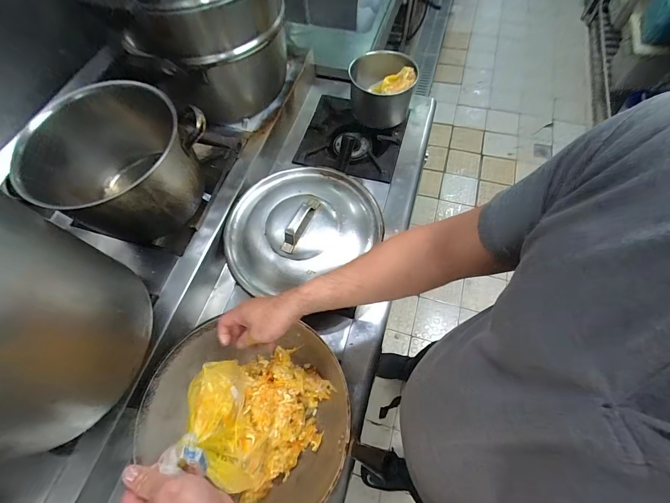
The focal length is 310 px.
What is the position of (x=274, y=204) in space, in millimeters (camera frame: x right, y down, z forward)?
(-149, -117, 760)

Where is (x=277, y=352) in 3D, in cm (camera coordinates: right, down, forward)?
(-12.4, 21.7, 66.2)

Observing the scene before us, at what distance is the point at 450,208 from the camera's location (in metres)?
2.032

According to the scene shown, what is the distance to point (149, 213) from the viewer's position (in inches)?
24.64

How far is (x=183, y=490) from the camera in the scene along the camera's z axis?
329 mm

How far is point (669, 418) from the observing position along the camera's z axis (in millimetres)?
161

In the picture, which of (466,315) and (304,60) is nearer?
(304,60)

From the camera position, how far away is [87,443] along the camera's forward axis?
58.8 cm

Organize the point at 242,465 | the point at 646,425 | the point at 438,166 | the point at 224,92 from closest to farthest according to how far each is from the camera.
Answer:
the point at 646,425 → the point at 242,465 → the point at 224,92 → the point at 438,166

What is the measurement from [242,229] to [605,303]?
0.664m

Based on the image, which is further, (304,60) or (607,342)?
(304,60)

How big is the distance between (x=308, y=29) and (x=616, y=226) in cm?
134.3

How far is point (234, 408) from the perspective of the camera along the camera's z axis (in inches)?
19.63

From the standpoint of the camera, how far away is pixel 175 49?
27.75 inches

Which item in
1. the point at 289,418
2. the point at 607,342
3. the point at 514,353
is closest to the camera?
the point at 607,342

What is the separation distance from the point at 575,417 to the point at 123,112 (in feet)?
2.709

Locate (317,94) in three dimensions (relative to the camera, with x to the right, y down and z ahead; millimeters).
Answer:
(-68, -594, 1168)

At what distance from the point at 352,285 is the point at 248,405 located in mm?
297

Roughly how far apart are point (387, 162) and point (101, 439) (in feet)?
3.194

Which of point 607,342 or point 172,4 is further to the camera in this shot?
point 172,4

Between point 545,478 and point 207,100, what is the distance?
0.930 metres

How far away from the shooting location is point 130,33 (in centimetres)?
69.5

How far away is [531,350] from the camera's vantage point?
0.251m
